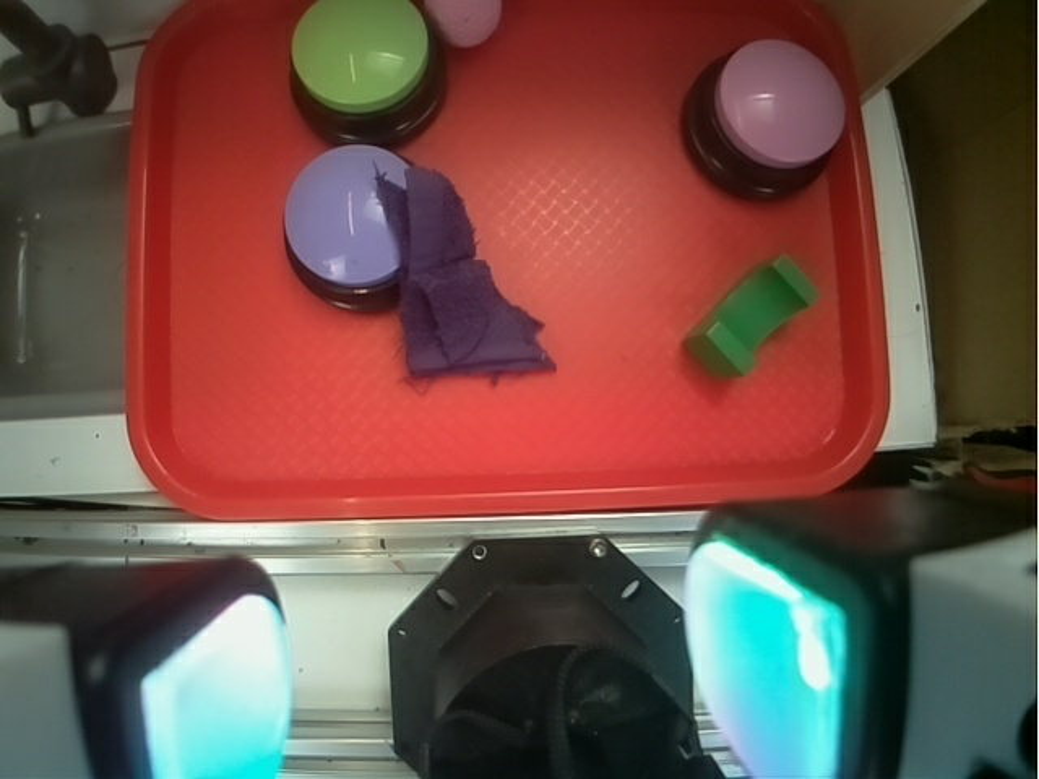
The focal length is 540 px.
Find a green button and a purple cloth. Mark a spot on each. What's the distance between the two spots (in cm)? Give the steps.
Green button: pixel (362, 60), depth ≈ 25.9 cm
Purple cloth: pixel (456, 292), depth ≈ 25.9 cm
Difference in the image plane ≈ 12.7 cm
Depth difference = 25.9 - 25.9 = 0.0 cm
Total distance = √(difference in the image plane² + depth difference²) = √(12.7² + 0.0²) = 12.7 cm
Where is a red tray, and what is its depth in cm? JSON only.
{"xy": [648, 438], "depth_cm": 28.8}
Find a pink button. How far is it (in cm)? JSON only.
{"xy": [771, 111], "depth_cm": 26.0}
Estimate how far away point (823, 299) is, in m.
0.29
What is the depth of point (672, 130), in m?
0.29
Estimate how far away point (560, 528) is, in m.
0.28
